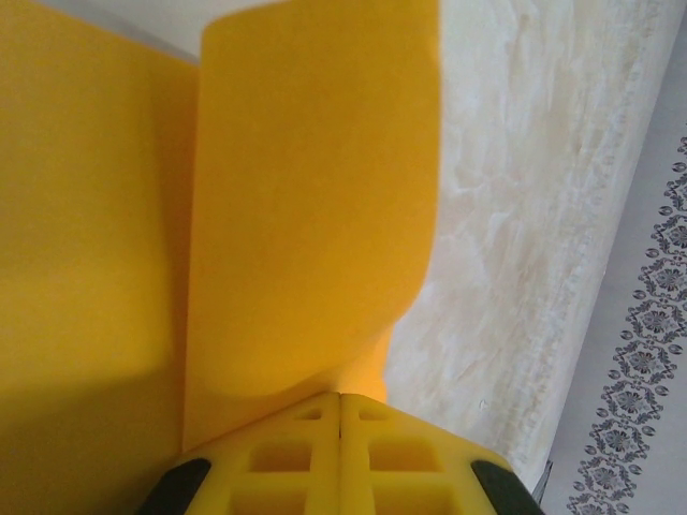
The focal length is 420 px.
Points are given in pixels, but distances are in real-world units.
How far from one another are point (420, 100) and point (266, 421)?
0.064m

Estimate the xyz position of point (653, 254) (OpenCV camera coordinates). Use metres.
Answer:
(0.430, -0.009, 0.567)

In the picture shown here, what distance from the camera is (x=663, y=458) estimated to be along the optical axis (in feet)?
1.834

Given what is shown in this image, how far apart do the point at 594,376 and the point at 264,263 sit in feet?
2.241

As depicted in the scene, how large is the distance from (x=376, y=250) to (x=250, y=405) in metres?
0.036

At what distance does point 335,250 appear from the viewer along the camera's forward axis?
75mm

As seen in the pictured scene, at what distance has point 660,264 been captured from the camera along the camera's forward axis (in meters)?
0.562

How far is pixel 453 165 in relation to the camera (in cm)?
11.7

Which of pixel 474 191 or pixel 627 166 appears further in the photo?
pixel 627 166

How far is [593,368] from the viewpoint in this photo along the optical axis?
0.607 meters

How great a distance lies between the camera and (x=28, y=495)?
0.050 meters

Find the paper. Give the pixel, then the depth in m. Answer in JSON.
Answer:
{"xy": [311, 193], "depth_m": 0.067}

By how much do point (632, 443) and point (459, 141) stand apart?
0.662 meters

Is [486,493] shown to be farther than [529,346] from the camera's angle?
No

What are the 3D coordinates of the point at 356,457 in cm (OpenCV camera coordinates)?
(0.3, 3.0, 6.5)

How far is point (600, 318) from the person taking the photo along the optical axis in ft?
1.974

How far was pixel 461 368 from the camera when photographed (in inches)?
6.61

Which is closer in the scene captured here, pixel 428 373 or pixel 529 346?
pixel 428 373
